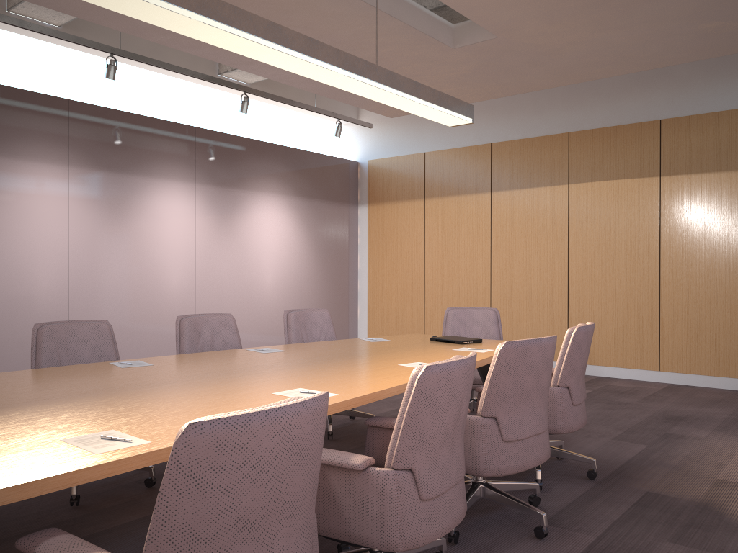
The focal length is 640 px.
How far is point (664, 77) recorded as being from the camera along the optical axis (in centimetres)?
736

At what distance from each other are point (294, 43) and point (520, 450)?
2356 mm

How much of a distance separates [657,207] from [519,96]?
2335 mm

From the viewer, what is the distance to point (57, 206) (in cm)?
649

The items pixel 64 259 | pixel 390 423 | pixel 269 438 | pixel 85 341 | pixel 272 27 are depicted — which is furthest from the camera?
pixel 64 259

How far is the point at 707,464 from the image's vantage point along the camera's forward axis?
4217mm

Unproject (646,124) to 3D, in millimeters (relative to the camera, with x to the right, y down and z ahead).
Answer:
(3250, -1783, 7476)

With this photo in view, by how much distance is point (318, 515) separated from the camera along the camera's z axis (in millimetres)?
2255

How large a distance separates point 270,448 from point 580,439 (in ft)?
12.9

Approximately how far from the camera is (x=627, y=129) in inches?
300

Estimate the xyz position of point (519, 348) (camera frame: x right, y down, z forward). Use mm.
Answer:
(687, 331, 2920)

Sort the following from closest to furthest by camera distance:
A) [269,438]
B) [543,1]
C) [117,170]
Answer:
[269,438]
[543,1]
[117,170]

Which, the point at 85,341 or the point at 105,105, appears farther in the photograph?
the point at 105,105

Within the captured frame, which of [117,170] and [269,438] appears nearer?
[269,438]

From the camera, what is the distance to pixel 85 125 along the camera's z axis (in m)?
6.71

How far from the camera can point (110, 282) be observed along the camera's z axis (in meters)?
6.94

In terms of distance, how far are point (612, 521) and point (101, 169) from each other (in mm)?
5968

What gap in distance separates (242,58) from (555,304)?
4.92m

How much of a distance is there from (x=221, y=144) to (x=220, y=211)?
850 mm

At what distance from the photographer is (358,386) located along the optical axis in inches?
112

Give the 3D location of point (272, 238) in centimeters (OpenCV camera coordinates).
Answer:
(-133, -52, 878)

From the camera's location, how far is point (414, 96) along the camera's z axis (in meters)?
4.24
